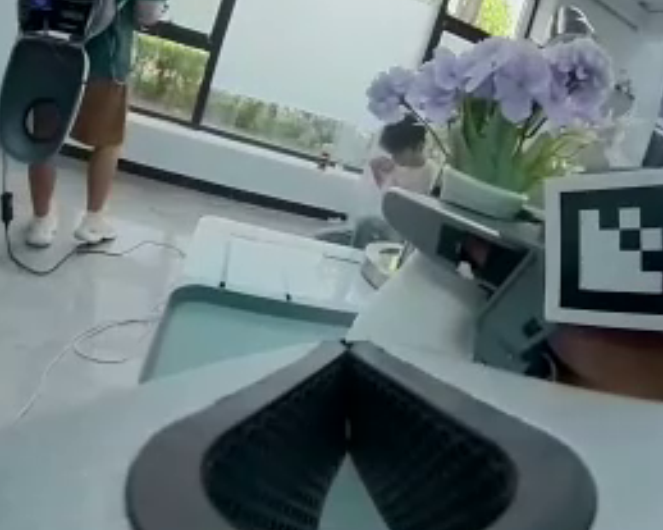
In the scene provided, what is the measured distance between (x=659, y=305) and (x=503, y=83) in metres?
0.14

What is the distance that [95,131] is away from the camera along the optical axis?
4.519 feet

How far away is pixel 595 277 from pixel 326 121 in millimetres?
2970

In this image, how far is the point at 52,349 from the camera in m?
1.19

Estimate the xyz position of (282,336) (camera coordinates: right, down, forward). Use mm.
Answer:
(-48, 72, 395)

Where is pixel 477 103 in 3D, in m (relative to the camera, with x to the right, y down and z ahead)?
(0.091, -0.096, 0.215)

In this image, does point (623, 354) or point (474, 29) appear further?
point (474, 29)

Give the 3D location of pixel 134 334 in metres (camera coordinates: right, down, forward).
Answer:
(-0.735, 0.286, 1.423)

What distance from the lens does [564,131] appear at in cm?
20.9

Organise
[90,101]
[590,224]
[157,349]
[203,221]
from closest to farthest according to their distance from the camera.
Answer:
1. [590,224]
2. [157,349]
3. [203,221]
4. [90,101]

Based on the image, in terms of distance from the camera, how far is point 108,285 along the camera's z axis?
157.8 centimetres

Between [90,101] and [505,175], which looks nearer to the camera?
[505,175]

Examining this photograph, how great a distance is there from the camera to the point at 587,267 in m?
0.15

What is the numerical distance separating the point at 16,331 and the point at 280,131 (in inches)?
88.24

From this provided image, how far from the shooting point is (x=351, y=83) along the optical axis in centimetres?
278.1

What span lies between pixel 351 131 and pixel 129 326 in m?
2.23

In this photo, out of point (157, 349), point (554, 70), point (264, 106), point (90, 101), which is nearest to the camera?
point (554, 70)

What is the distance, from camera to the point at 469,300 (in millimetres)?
234

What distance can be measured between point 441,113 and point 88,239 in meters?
1.91

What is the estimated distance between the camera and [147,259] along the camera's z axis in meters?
1.85

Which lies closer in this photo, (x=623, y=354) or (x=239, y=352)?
(x=623, y=354)

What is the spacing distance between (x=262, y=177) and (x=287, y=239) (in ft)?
7.75

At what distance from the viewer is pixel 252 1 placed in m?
2.34
